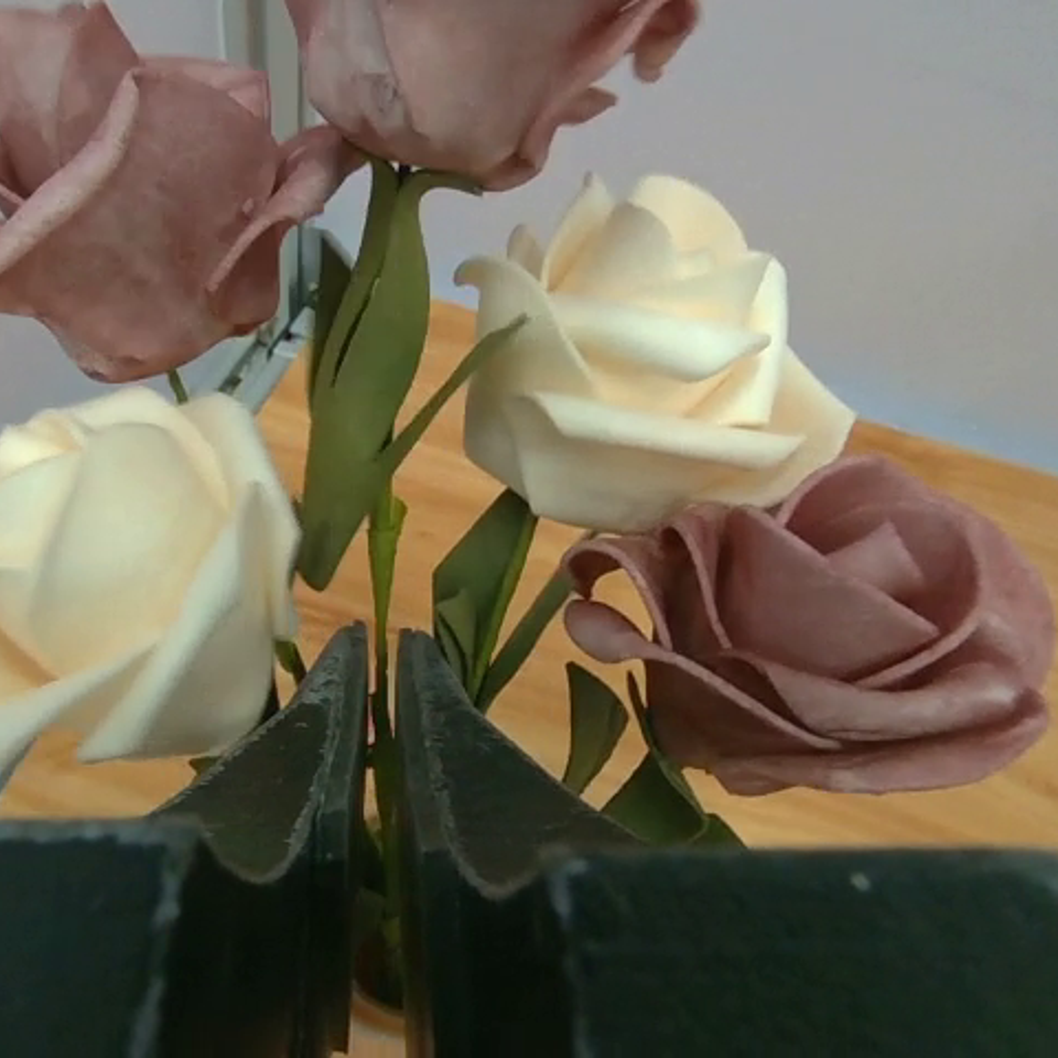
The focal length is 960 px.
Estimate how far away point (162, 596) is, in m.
0.107
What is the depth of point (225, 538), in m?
0.109
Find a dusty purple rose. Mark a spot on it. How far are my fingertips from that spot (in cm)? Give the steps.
Where the fingertips would meet: at (385, 649), depth ≈ 14.9 cm
Dusty purple rose: at (847, 651), depth ≈ 9.7 cm
Forward = object depth − fingertip depth = 9.7 − 14.9 = -5.2 cm
Right of the fingertips ≈ 4.8 cm
Down from the fingertips ≈ -0.6 cm
Straight-line distance = √(forward² + right² + down²) = √((-5.2)² + 4.8² + (-0.6)²) = 7.1 cm
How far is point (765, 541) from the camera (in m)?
0.101
